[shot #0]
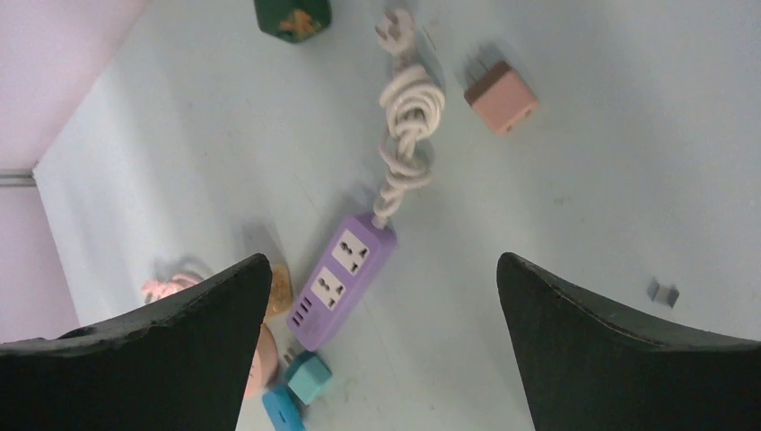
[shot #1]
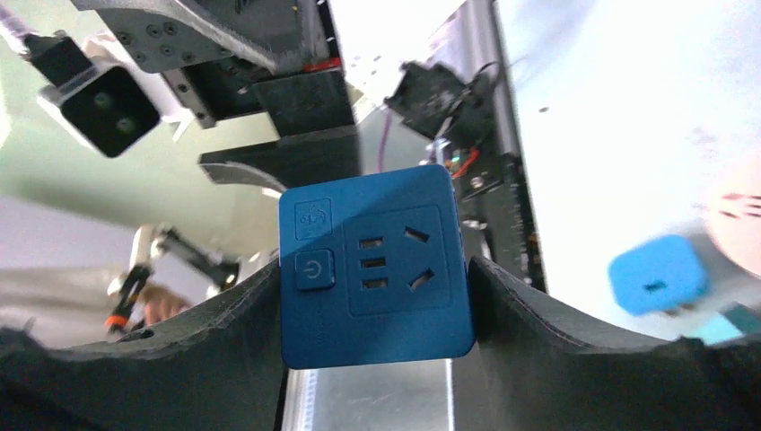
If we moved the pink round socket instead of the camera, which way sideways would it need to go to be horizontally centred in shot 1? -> left
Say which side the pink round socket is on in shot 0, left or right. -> left
